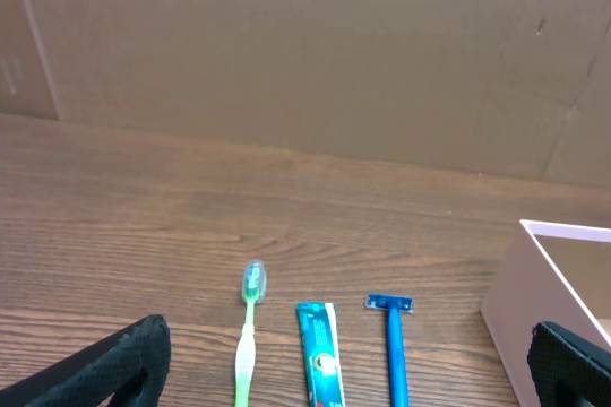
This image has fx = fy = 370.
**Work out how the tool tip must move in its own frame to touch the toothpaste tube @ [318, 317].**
Left by 2.8 centimeters, then down by 14.3 centimeters, then forward by 15.9 centimeters

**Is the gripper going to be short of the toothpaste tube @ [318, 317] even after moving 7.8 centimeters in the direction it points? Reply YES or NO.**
YES

